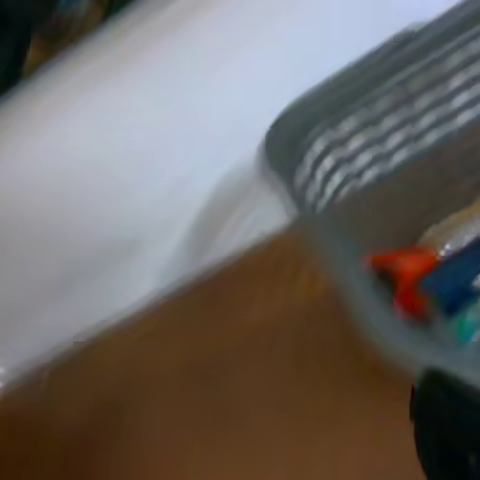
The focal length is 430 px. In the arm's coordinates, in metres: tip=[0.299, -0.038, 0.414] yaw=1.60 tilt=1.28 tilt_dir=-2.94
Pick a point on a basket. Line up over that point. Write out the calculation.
Basket: at (446, 111)
Spot straight below the gripper: below the picture
Offset right in the picture ≈ 0.152 m
Offset up in the picture ≈ 0.351 m
Picture right, in the arm's axes = (cos(yaw), sin(yaw)) = (cos(1.60), sin(1.60)) = (-0.029, 1.000)
Picture up, in the arm's axes = (-sin(yaw), cos(yaw)) = (-1.000, -0.029)
Move = offset right × picture right + offset up × picture up = 0.152 × (-0.029, 1.000) + 0.351 × (-1.000, -0.029) = (-0.355, 0.142) m
New position = tip + move = (0.299, -0.038) + (-0.355, 0.142) = (-0.056, 0.104) m
Distance to move = √((-0.355)² + 0.142²) = 0.382 m
Lined up before the move (within 0.02 m)? 0.382 ≥ 0.02, so no
